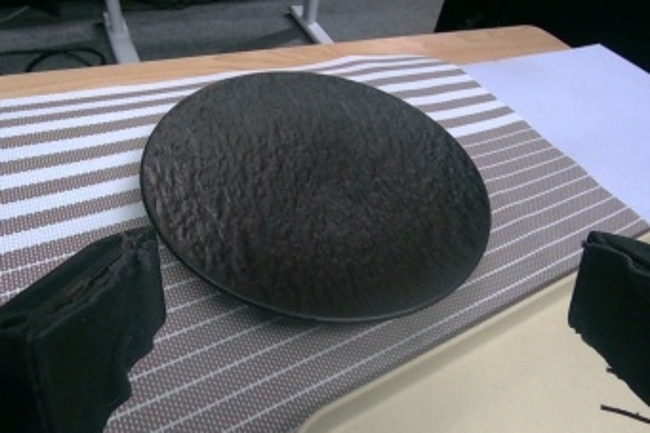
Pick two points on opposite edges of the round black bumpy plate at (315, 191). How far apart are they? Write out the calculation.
Actual size: about 20.1 cm
Edges: (142, 171), (491, 221)
Size in the image = sqrt((491 - 142)^2 + (221 - 171)^2) = 353 px
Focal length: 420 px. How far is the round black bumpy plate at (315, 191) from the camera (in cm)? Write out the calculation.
Depth = focal length * actual size / size in the image = 420 * 20.1 / 353 = 23.9 cm
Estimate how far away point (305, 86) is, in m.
0.310
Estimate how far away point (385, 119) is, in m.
0.307
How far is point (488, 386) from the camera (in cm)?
20.2
